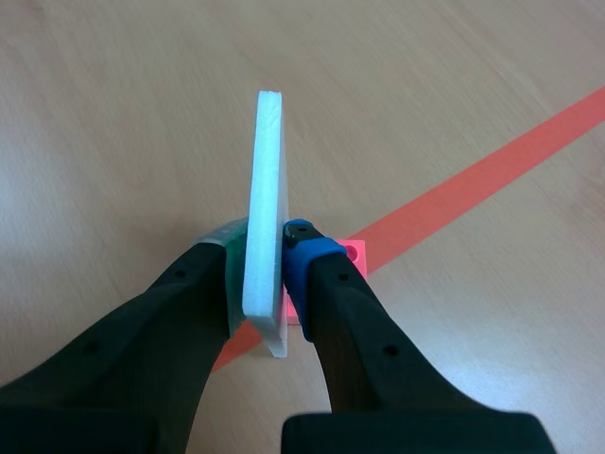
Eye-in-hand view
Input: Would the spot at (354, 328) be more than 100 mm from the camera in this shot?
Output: Nope.
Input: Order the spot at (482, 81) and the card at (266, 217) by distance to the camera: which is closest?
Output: The card at (266, 217).
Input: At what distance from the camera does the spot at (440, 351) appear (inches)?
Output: 6.7 in.
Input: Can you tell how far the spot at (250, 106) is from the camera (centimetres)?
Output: 20.8 cm.
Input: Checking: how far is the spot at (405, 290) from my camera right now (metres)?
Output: 0.178 m.
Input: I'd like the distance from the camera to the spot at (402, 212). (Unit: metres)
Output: 0.196 m.
